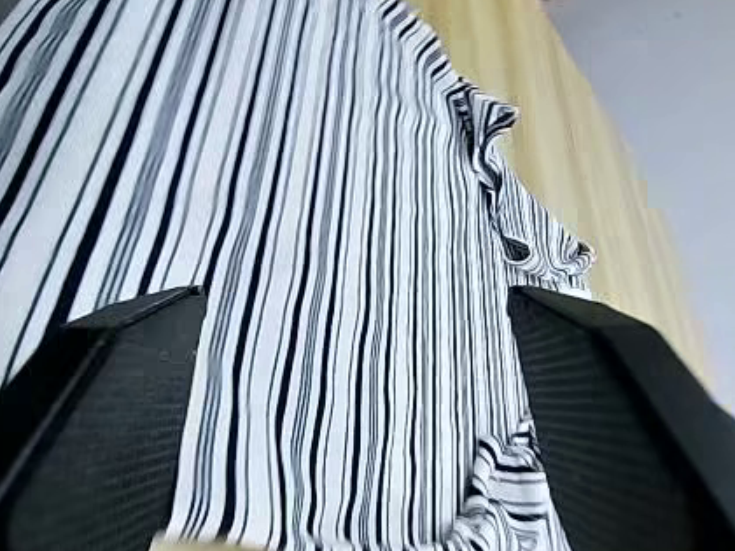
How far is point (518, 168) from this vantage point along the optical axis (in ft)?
1.51

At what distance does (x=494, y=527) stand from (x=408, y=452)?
6.3 cm

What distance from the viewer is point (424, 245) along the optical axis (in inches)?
11.21

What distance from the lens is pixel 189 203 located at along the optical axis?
6.67 inches

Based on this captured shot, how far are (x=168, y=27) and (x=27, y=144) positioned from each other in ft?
0.25

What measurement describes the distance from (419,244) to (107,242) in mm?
170

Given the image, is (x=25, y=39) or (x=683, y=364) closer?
(x=683, y=364)

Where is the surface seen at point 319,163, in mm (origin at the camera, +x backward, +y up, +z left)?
(-234, 50, 21)

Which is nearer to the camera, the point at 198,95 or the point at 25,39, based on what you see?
the point at 25,39

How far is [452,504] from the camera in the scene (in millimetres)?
232

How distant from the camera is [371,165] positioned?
0.881 ft

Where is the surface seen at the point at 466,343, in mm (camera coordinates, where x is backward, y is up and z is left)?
(-285, -37, -53)

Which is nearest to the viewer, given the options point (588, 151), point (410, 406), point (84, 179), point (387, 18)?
point (84, 179)

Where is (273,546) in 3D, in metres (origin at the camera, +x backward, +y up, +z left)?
(-0.161, -0.081, 0.028)

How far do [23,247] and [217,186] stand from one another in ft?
0.22

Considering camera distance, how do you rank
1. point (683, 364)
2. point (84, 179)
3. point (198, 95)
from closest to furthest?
1. point (683, 364)
2. point (84, 179)
3. point (198, 95)

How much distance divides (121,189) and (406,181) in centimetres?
17.2

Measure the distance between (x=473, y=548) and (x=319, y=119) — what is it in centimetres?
20.2

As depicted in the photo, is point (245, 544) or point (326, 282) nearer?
point (245, 544)

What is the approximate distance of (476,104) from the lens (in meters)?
0.40

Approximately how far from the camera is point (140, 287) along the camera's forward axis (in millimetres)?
147

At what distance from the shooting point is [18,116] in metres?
0.14

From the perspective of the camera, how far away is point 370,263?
24.2cm
